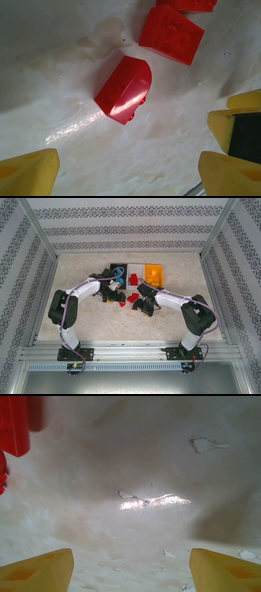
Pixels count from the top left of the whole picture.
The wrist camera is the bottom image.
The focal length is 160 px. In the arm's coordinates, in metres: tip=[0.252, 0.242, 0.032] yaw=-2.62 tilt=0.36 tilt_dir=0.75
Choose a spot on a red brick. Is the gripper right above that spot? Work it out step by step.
Red brick: pixel (14, 424)
Spot straight below the gripper: (142, 530)
Error right in the image ≈ -0.058 m
Error up in the image ≈ 0.069 m
Image right, in the arm's axes = (cos(yaw), sin(yaw)) = (cos(-2.62), sin(-2.62)) = (-0.867, -0.498)
Image up, in the arm's axes = (-sin(yaw), cos(yaw)) = (0.498, -0.867)
Move = error right × image right + error up × image up = -0.058 × (-0.867, -0.498) + 0.069 × (0.498, -0.867) = (0.085, -0.031) m
Goal = tip + move = (0.252, 0.242) + (0.085, -0.031) = (0.337, 0.211) m
Distance to move = √(0.085² + (-0.031)²) = 0.090 m
Lined up (within 0.02 m)? 0.090 ≥ 0.02, so no
